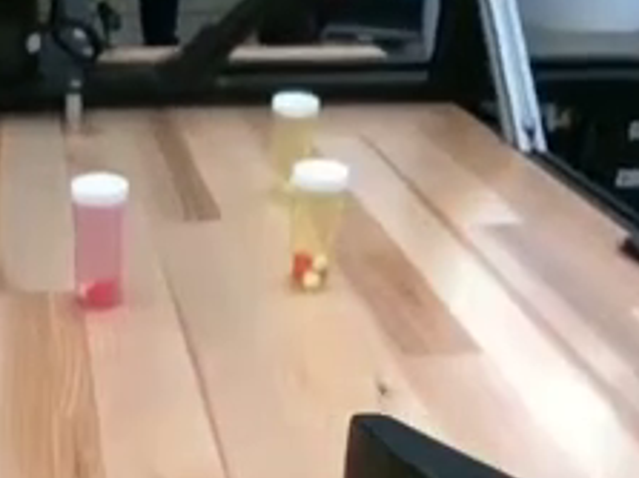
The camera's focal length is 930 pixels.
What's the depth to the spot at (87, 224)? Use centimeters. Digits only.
42.1

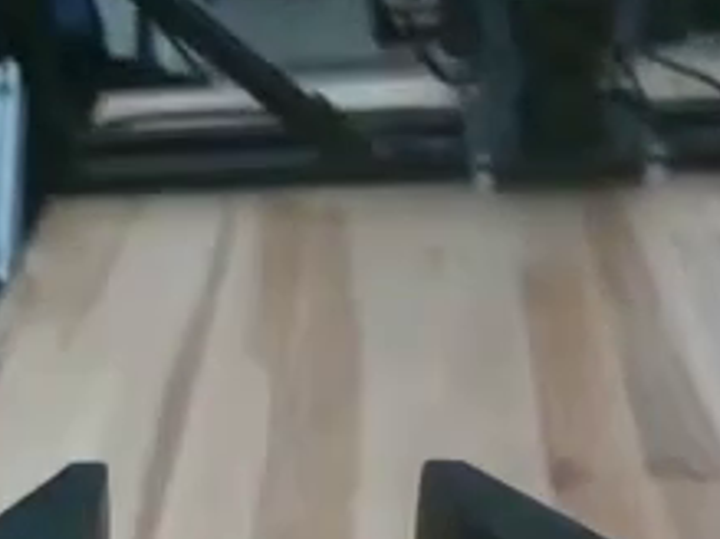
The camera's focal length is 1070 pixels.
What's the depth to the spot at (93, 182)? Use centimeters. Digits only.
75.4

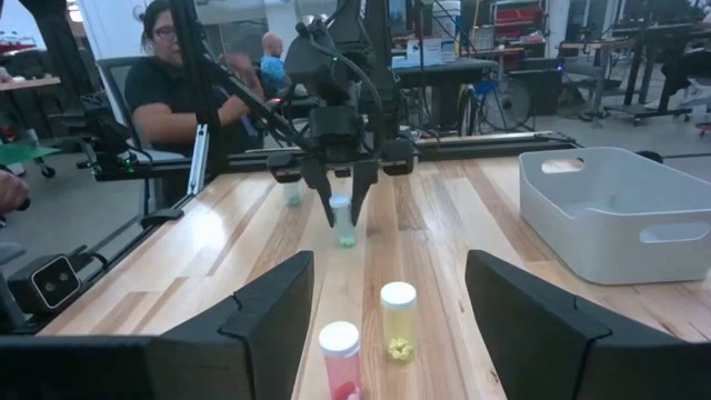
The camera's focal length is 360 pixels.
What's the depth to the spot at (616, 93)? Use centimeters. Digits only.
379.2

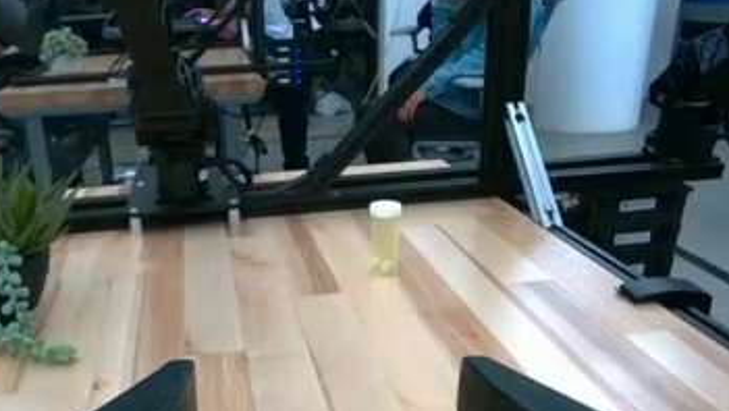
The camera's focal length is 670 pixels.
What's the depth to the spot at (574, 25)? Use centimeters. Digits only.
391.0

